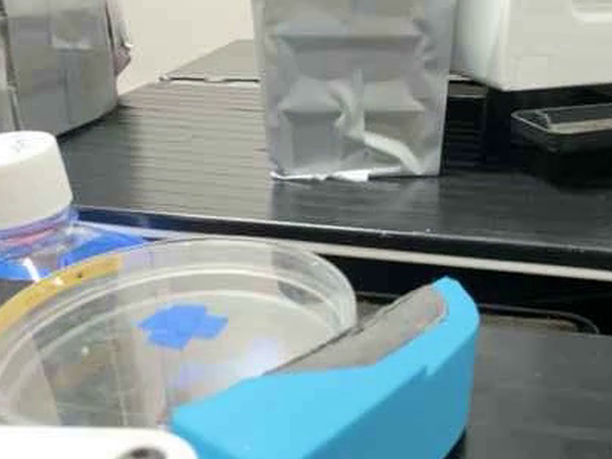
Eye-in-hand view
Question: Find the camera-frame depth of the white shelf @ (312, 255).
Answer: no white shelf in view

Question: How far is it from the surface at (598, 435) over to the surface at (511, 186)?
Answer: 185mm

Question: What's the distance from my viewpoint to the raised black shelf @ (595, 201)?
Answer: 300mm

